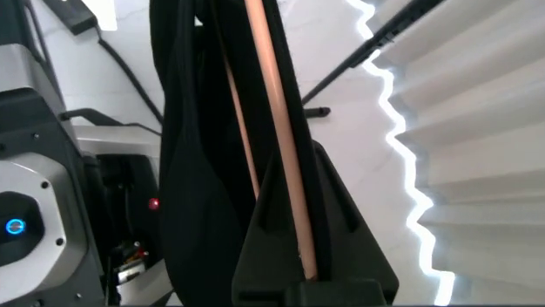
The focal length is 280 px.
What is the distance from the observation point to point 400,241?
4.069ft

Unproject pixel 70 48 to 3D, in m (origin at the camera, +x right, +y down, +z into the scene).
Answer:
(-0.690, -0.360, 0.957)

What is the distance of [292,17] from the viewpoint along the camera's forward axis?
1287 millimetres

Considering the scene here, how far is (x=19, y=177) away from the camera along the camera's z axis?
0.943 ft

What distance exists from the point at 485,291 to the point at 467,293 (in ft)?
0.249

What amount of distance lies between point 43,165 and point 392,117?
1352 millimetres

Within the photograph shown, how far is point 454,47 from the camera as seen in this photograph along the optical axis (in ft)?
3.921

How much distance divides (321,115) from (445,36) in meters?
0.636

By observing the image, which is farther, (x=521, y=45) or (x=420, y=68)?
(x=420, y=68)

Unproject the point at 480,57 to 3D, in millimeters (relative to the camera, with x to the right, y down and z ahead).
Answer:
(815, -378, 1093)

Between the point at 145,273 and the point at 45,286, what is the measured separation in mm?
441

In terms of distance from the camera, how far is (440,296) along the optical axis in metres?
1.245

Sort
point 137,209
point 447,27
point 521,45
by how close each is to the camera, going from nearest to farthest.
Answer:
point 137,209 < point 521,45 < point 447,27

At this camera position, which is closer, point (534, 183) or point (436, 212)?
point (534, 183)

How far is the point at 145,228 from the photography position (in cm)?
72.9

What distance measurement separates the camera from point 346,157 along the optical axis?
4.058 ft

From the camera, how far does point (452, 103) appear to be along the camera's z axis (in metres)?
1.235

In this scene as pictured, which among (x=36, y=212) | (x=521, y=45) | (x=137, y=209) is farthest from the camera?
(x=521, y=45)

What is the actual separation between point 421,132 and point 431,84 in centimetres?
22.8

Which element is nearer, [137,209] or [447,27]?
[137,209]

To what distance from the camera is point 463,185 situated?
49.10 inches

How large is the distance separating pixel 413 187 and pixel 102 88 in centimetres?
134.4

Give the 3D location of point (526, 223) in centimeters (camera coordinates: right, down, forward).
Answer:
(92.6, 25.6, 101.9)
